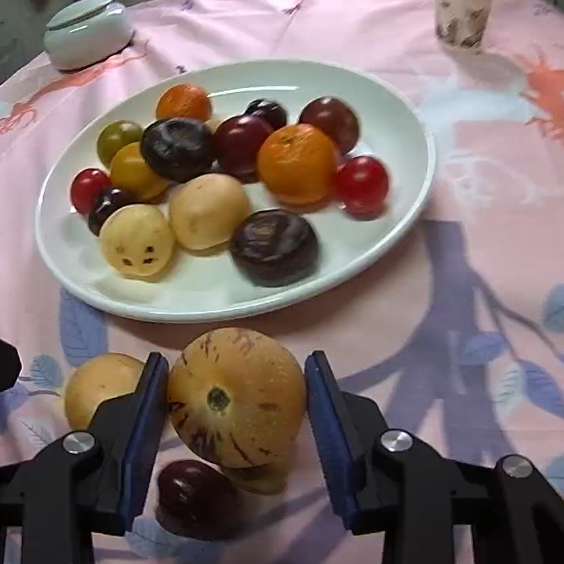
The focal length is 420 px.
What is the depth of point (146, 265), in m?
0.21
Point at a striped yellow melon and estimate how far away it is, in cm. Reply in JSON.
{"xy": [237, 403], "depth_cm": 10.7}
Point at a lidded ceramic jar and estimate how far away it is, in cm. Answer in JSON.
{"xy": [88, 31], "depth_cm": 49.1}
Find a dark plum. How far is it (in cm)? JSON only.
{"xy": [195, 496], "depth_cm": 13.0}
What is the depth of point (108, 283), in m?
0.22
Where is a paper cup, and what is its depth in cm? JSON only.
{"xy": [461, 11], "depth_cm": 32.0}
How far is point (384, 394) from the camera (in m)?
0.16
